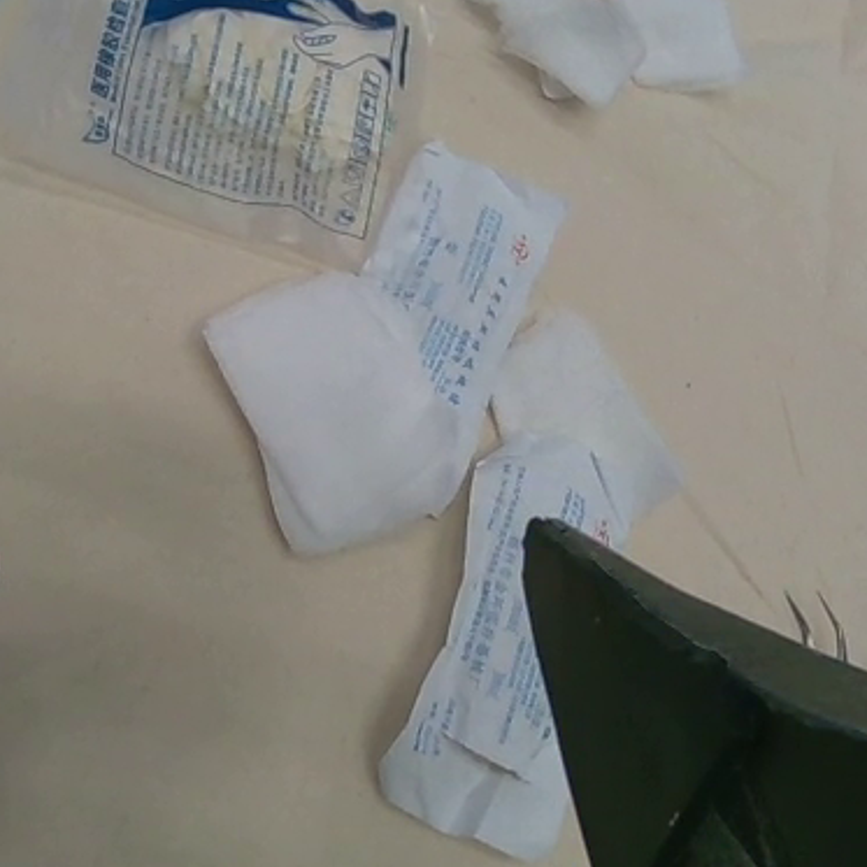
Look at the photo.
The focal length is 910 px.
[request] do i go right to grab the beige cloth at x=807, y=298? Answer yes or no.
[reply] Yes
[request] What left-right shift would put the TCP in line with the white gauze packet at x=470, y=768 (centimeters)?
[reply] right: 4.9
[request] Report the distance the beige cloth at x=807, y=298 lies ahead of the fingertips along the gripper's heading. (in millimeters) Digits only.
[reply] 167
